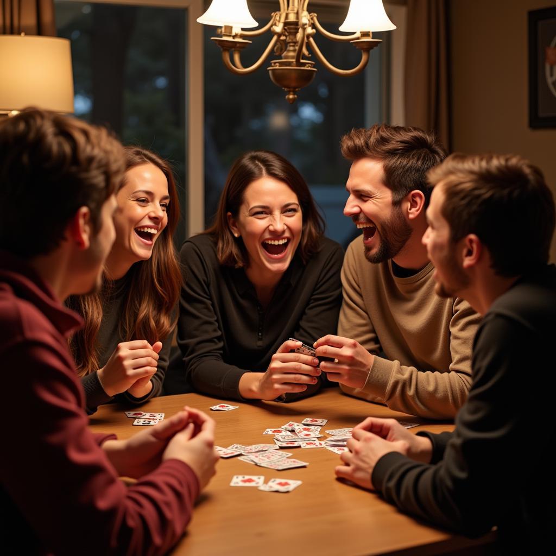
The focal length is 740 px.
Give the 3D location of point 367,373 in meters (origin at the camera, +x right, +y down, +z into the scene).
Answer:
(0.27, 0.28, 2.22)

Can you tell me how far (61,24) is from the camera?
4.88 meters

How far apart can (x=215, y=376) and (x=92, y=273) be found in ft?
3.77

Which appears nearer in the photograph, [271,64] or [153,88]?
[271,64]

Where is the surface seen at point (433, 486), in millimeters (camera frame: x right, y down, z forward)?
(301, 404, 1439)

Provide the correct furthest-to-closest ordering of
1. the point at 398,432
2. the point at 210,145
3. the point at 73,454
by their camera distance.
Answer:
1. the point at 210,145
2. the point at 398,432
3. the point at 73,454

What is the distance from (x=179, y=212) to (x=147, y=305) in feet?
1.39

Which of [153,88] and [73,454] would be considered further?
[153,88]

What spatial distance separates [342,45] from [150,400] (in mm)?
4201

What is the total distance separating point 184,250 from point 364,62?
38.0 inches

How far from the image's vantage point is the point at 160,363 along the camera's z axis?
8.38 ft

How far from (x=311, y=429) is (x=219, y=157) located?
377 cm

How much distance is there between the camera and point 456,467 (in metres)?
1.39

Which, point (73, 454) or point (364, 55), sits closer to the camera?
point (73, 454)

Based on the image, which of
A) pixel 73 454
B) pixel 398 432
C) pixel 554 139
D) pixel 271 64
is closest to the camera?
pixel 73 454

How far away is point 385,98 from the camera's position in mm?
5691

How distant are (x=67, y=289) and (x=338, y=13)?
4.53 m

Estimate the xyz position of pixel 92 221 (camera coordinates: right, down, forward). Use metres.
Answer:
(-0.33, -0.10, 1.32)

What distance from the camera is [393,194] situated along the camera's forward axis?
257 centimetres

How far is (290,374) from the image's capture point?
229 centimetres

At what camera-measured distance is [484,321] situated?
1411 mm

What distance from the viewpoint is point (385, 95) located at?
569 centimetres

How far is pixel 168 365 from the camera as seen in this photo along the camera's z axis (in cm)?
264
